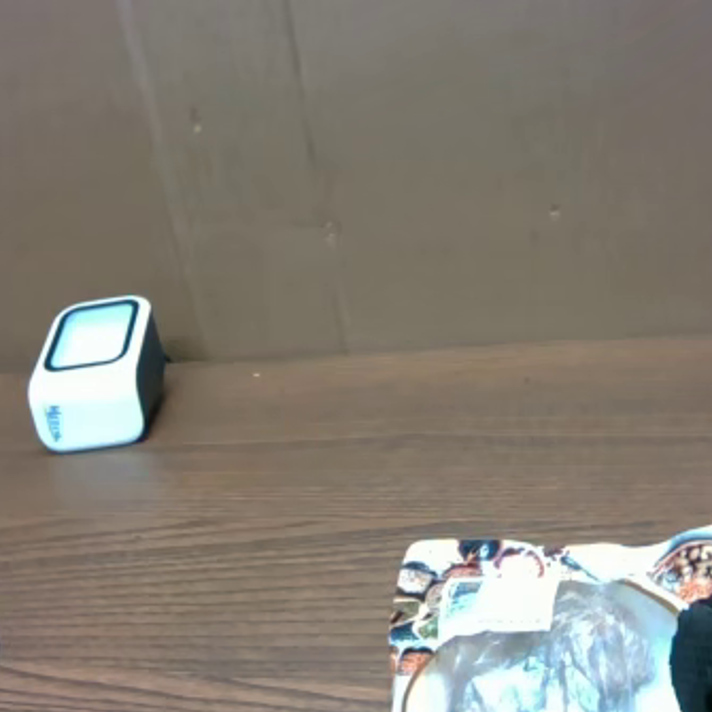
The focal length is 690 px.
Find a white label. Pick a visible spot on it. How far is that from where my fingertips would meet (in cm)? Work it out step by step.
Where the fingertips would meet: at (345, 633), depth ≈ 9.5 cm
White label: at (492, 604), depth ≈ 27.8 cm
Forward = object depth - fingertip depth = 27.8 - 9.5 = 18.3 cm
Right of the fingertips ≈ 5.9 cm
Down from the fingertips ≈ 5.6 cm
Total distance = √(forward² + right² + down²) = √(18.3² + 5.9² + 5.6²) = 20.0 cm
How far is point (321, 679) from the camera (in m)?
0.32
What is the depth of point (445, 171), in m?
0.57
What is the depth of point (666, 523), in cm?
38.0
